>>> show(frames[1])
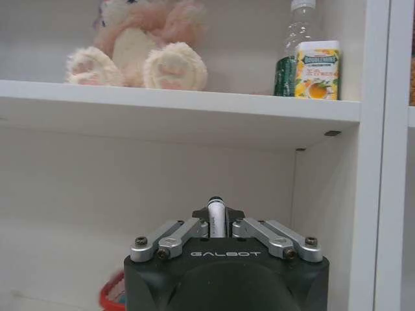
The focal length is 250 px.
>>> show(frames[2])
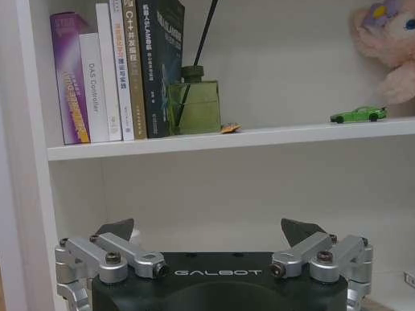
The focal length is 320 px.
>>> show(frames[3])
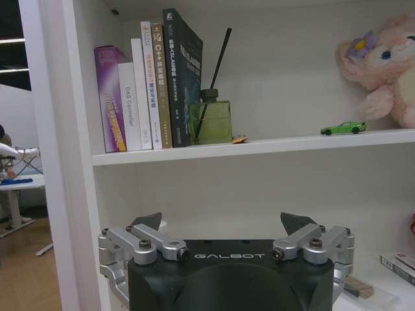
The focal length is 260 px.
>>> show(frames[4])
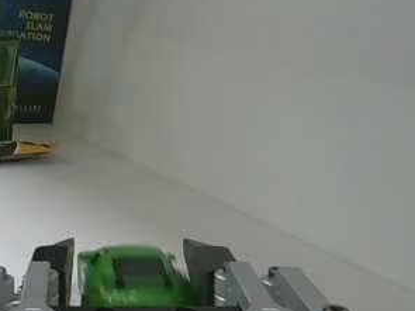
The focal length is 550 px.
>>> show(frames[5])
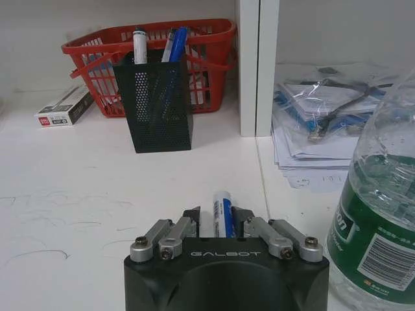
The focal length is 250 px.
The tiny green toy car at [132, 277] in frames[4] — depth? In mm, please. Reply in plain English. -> From the lens, the tiny green toy car at [132, 277] in frames[4] is about 210 mm away.
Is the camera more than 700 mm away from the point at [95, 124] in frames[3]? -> no
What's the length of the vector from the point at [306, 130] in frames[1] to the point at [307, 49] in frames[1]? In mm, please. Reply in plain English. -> Going straight from the point at [306, 130] in frames[1] to the point at [307, 49] in frames[1] covers 88 mm.
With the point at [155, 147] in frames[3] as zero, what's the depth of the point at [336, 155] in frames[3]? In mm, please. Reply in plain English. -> Subtracting the depth of the point at [155, 147] in frames[3] from that of the point at [336, 155] in frames[3] gives 176 mm.
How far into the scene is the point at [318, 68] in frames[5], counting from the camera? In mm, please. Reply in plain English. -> The distance between the lens and the point at [318, 68] in frames[5] is 443 mm.
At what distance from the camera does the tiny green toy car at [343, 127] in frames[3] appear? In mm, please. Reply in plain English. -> The tiny green toy car at [343, 127] in frames[3] lies at roughly 496 mm from the camera.
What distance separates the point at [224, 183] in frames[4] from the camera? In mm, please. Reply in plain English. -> The z-distance from the camera to the point at [224, 183] in frames[4] is 383 mm.
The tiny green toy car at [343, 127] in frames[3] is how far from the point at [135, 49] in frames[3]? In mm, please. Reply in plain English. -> The direct distance between the point at [135, 49] in frames[3] and the tiny green toy car at [343, 127] in frames[3] works out to 427 mm.
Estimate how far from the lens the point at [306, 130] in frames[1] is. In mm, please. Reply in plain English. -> The point at [306, 130] in frames[1] has a depth from the camera of 268 mm.
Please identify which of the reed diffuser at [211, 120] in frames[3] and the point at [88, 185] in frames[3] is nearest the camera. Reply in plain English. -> Looking at the reed diffuser at [211, 120] in frames[3] and the point at [88, 185] in frames[3], what sits nearer the lens is the point at [88, 185] in frames[3].
